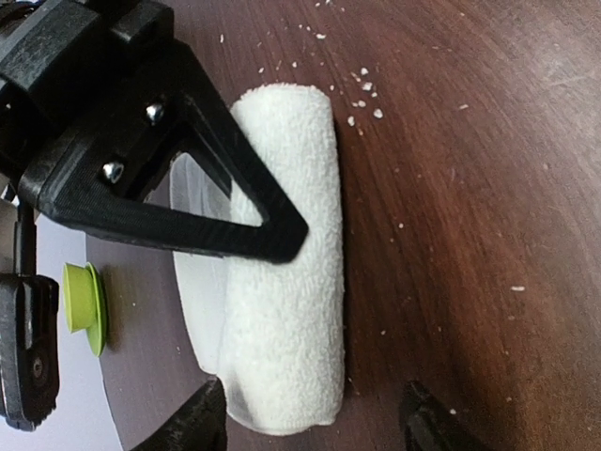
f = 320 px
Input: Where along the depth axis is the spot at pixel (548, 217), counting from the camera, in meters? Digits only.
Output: 0.079
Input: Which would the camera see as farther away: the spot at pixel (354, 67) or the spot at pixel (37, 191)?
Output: spot at pixel (354, 67)
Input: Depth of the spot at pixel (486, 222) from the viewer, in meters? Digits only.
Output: 0.092
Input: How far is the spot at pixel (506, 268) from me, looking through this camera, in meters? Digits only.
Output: 0.087
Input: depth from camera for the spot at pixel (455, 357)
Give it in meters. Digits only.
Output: 0.096
